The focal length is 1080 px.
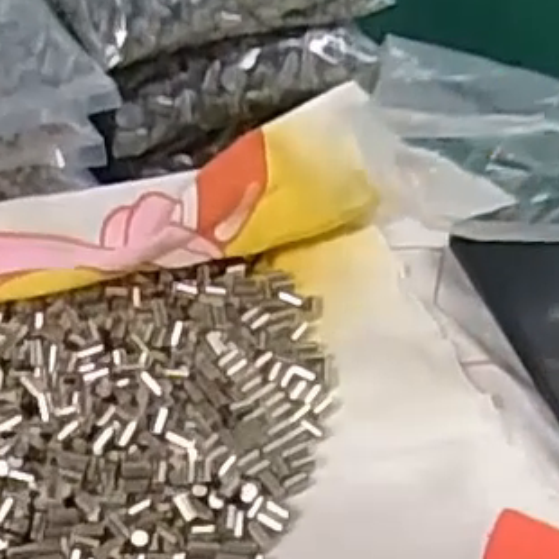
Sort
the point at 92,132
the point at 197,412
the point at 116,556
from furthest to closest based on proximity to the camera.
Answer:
the point at 92,132
the point at 197,412
the point at 116,556

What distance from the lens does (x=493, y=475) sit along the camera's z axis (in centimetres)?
41.6

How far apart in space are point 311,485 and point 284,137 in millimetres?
165

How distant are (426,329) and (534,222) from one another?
2.88 inches

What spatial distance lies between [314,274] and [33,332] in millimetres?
130

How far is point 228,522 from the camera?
0.396 meters

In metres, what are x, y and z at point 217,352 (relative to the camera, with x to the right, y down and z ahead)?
(-0.026, 0.030, 0.448)

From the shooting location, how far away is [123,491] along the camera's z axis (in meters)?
0.396

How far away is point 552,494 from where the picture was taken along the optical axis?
1.340 ft

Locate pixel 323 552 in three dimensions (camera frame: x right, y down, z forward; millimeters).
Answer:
(16, 101, 394)

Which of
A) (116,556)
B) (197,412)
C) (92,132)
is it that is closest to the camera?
(116,556)

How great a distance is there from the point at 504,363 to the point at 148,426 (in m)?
0.151

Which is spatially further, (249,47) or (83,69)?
(249,47)

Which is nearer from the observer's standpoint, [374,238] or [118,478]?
[118,478]

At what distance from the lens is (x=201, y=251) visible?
18.56 inches

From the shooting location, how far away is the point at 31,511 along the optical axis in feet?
1.274

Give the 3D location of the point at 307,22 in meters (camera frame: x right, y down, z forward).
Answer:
(0.013, -0.119, 0.511)

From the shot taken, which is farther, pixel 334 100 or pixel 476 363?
pixel 334 100

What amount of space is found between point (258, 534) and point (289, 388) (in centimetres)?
7.0

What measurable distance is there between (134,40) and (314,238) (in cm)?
11.8

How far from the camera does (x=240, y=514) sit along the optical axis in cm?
39.8

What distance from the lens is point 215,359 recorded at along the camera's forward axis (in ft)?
1.463

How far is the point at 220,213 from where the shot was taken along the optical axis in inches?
18.76
